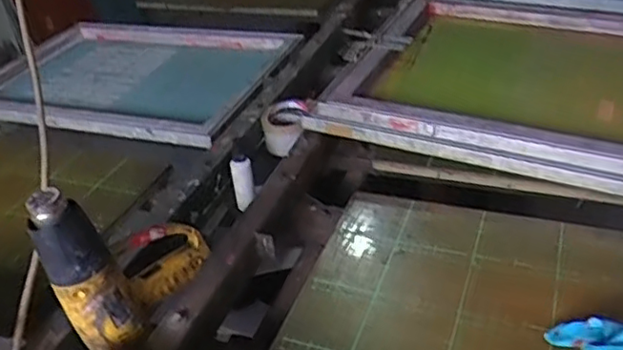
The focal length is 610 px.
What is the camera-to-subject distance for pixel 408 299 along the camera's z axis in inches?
28.70

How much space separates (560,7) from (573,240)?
0.625 m

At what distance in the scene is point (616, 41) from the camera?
1.103 meters

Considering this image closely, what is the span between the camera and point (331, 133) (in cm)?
97.8

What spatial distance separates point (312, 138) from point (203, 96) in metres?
0.269

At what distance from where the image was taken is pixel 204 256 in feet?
2.551

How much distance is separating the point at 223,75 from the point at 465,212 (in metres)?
0.593

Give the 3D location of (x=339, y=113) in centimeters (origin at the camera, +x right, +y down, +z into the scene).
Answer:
(4.3, -9.5, 95.9)

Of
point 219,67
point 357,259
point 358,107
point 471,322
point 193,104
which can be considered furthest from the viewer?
point 219,67

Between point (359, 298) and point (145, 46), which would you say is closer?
point (359, 298)

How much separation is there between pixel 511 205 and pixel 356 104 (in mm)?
278

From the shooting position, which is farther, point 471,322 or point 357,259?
point 357,259

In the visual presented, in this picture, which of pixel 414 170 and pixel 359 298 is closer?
pixel 359 298

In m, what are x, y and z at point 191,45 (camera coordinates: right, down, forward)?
(-0.274, -0.295, 1.387)

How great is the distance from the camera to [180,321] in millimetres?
682

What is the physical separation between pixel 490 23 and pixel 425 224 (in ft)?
1.745

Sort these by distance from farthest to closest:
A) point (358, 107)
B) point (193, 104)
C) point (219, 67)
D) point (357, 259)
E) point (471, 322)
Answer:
1. point (219, 67)
2. point (193, 104)
3. point (358, 107)
4. point (357, 259)
5. point (471, 322)

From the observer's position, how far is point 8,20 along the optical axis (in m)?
2.469

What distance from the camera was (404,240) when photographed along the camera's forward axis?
0.822 metres

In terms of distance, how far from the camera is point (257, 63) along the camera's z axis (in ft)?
4.134

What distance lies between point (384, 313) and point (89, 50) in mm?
1026

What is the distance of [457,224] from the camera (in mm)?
834

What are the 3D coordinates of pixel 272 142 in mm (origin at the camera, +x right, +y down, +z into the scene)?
(-68, -56, 1066)
